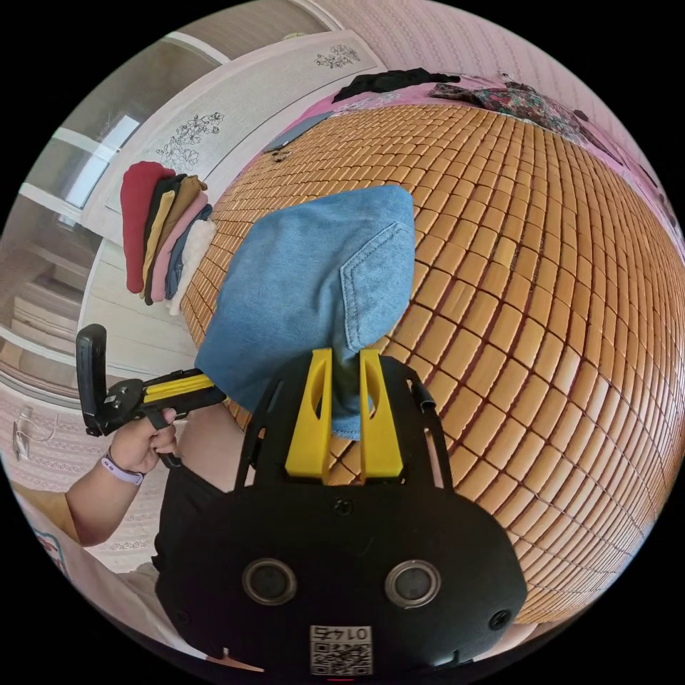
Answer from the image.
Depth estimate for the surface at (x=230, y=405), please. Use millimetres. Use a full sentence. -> The distance between the lens and the surface at (x=230, y=405) is 251 mm.
